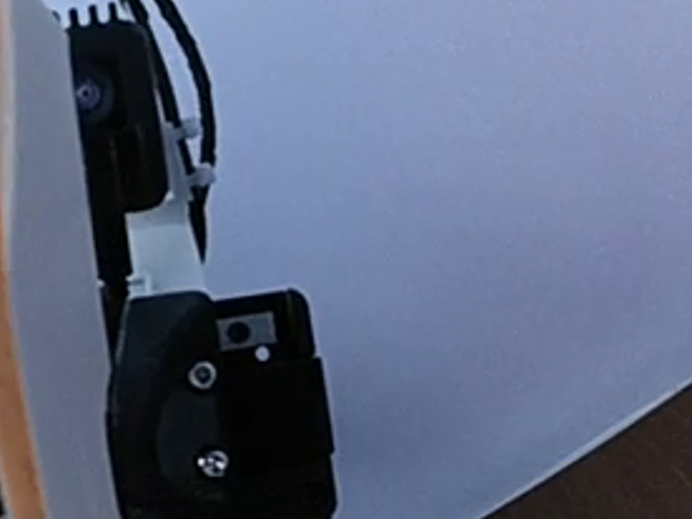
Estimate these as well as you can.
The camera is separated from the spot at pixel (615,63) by 71.8 centimeters.
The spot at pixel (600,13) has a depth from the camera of 70.5 centimeters.
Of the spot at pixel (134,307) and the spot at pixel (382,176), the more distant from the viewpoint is the spot at pixel (382,176).
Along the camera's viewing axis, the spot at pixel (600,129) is 72.9 centimeters out.
